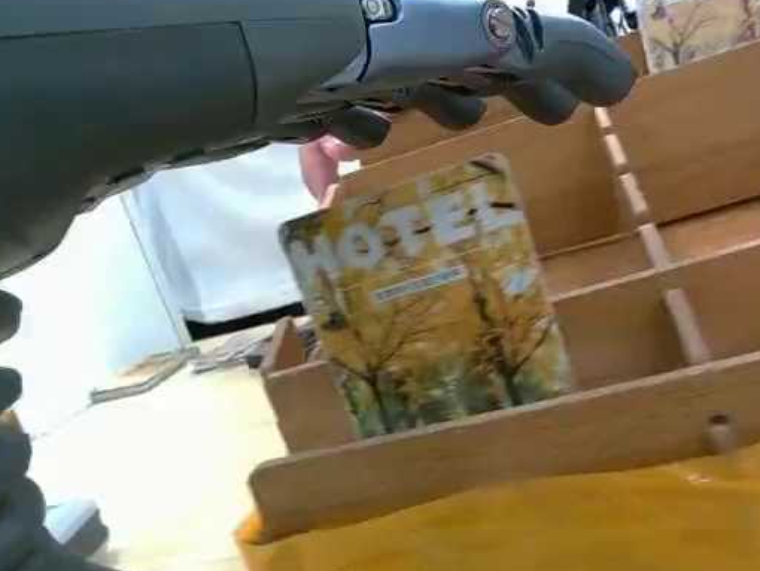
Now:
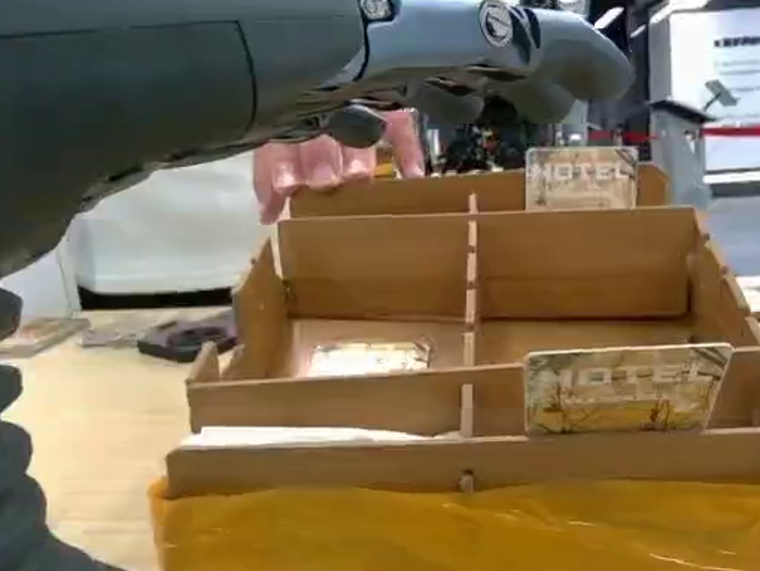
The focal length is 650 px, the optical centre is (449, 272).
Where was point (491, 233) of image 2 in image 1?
[625, 109]
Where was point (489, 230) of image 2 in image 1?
[622, 106]
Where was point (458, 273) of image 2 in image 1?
[594, 173]
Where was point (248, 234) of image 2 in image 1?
hidden
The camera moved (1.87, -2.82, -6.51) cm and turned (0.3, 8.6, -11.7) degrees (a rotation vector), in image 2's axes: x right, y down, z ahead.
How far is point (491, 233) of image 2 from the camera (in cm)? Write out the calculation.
In image 1: (625, 109)
Lens distortion: small
Without the rotation = (625, 109) rotated by (-0.3, -8.6, 11.7) degrees = (552, 146)
Shift in y = 146 - 233 = -87 px
Pixels from centre = 146 - 272 = -126 px
Depth = (focal length * move down - pixels from centre * move ahead) / shift = (650 * (-2.82) - (-126) * (-6.51)) / (-87) = (-1833 - 820.26) / (-87) = -2653.26 / (-87) = 30.5 cm
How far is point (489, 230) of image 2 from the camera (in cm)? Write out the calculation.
In image 1: (622, 106)
Lens distortion: small
Without the rotation = (622, 106) rotated by (-0.3, -8.6, 11.7) degrees = (550, 142)
Shift in y = 142 - 230 = -88 px
Pixels from centre = 142 - 272 = -130 px
Depth = (focal length * move down - pixels from centre * move ahead) / shift = (650 * (-2.82) - (-130) * (-6.51)) / (-88) = (-1833 - 846.3) / (-88) = -2679.3 / (-88) = 30.4 cm
